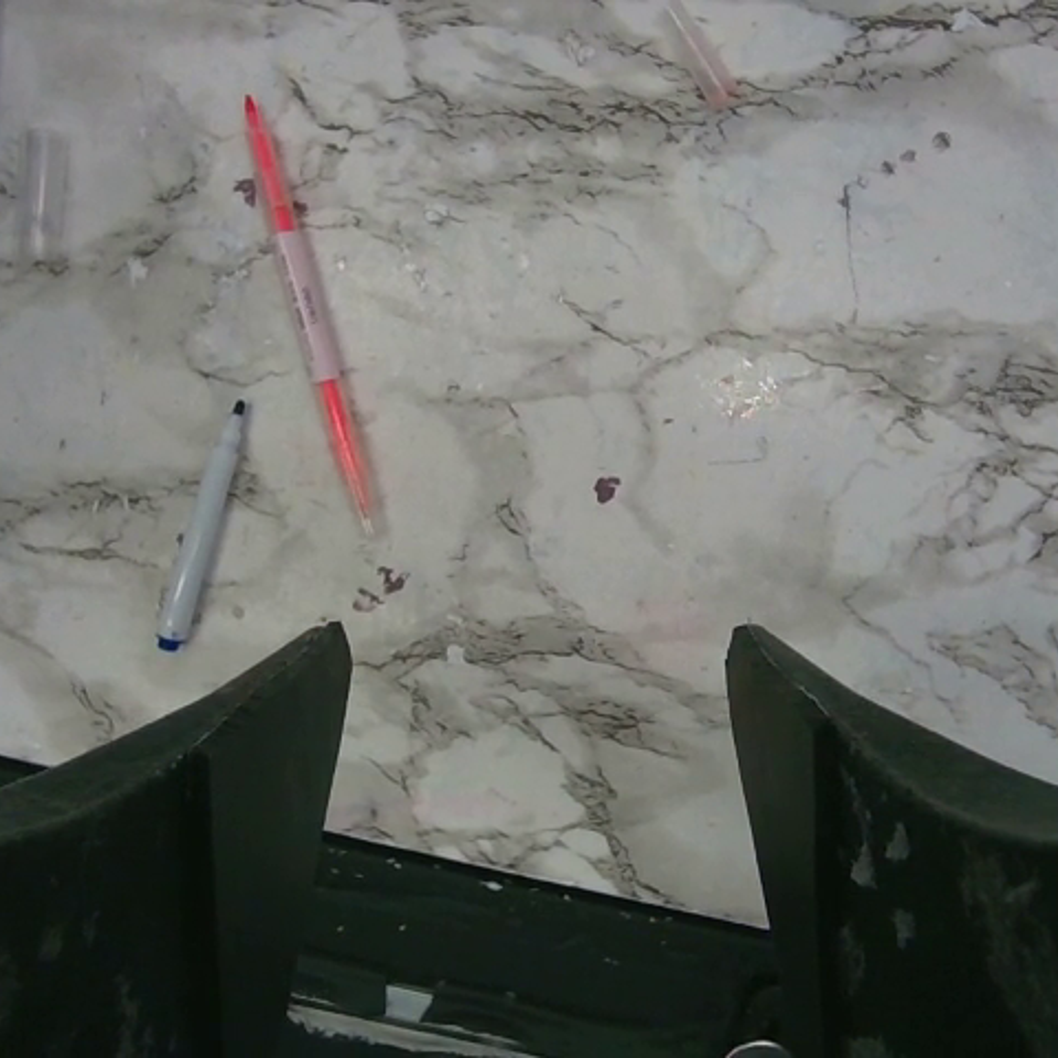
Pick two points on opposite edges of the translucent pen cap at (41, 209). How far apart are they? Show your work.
Real size ≈ 4.2 cm
Endpoints: (38, 262), (46, 132)
Size in the image = √((46 - 38)² + (262 - 132)²) = 130 px
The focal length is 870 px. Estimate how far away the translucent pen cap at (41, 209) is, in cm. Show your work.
Distance from the camera = focal length × real size / size in the image = 870 × 4.2 / 130 = 28.1 cm
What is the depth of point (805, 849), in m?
0.099
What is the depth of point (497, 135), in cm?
27.8
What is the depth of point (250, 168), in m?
0.280
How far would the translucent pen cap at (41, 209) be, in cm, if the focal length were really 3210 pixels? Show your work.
Distance from the camera = focal length × real size / size in the image = 3210 × 4.2 / 130 = 103.7 cm
